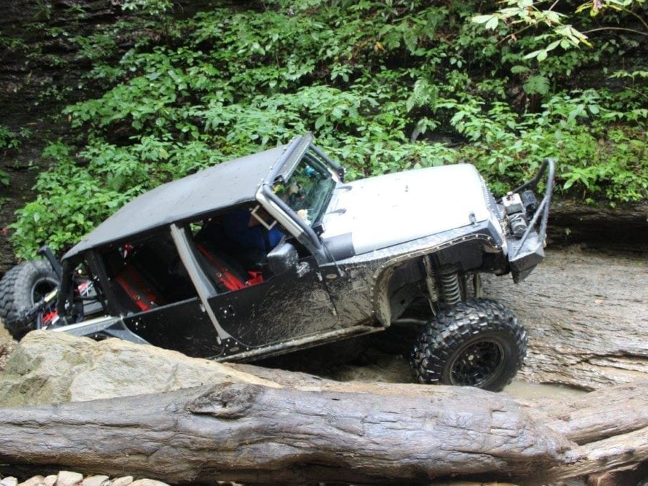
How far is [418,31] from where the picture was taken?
27.3 ft

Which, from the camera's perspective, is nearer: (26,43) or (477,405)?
(477,405)

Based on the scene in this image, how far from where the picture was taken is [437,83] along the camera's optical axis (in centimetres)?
822

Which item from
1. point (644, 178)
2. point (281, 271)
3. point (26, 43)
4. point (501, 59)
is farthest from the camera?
point (26, 43)

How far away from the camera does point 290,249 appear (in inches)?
151

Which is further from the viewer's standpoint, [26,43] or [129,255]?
[26,43]

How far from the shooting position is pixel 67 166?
25.4ft

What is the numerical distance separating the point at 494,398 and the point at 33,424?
2656 mm

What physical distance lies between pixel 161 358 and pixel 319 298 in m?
1.14

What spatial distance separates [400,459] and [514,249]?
183 centimetres

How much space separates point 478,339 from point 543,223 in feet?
3.27

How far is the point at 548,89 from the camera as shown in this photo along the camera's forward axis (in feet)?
24.6

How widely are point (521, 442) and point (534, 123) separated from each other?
5132 millimetres

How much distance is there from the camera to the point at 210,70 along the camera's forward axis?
8.56m

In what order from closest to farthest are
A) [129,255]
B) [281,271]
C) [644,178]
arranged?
[281,271]
[129,255]
[644,178]

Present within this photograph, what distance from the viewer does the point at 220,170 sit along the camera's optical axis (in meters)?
5.06

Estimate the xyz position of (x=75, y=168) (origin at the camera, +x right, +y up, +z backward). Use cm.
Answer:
(-321, 96, -765)

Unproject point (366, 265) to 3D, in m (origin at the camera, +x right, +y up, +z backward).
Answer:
(0.29, -0.15, -4.05)

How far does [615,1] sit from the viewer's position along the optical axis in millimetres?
5899

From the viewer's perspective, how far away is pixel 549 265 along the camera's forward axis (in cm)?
619

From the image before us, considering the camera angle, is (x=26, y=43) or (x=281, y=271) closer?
(x=281, y=271)

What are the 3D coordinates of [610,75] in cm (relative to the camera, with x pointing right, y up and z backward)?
(361, 211, -755)

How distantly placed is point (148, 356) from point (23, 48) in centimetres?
766
